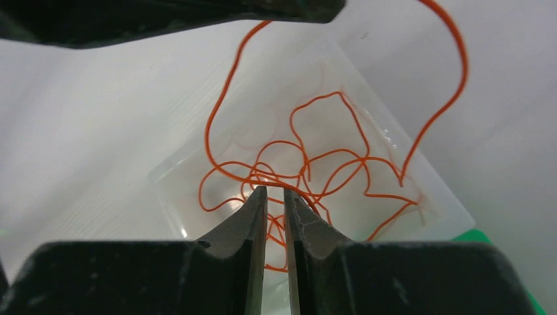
Operator: I'd like the distance from the camera to the surface at 154,68. [centimetres]
Robot: 28.8cm
Operator: I'd like the distance from the camera to the surface at 14,90. [centimetres]
Robot: 35.9cm
Operator: I'd like the distance from the camera to the surface at 363,137. [centimetres]
Robot: 21.6cm
